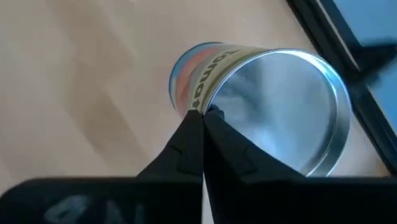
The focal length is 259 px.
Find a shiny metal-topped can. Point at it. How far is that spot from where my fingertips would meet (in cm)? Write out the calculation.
Where the fingertips would meet: pixel (198, 123), depth ≈ 10.9 cm
Shiny metal-topped can: pixel (276, 118), depth ≈ 13.1 cm
Forward = object depth − fingertip depth = 13.1 − 10.9 = 2.2 cm
Right of the fingertips ≈ 4.2 cm
Down from the fingertips ≈ 0.1 cm
Total distance = √(forward² + right² + down²) = √(2.2² + 4.2² + 0.1²) = 4.7 cm
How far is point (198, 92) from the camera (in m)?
0.119
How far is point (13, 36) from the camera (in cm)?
28.7
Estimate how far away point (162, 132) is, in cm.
30.4
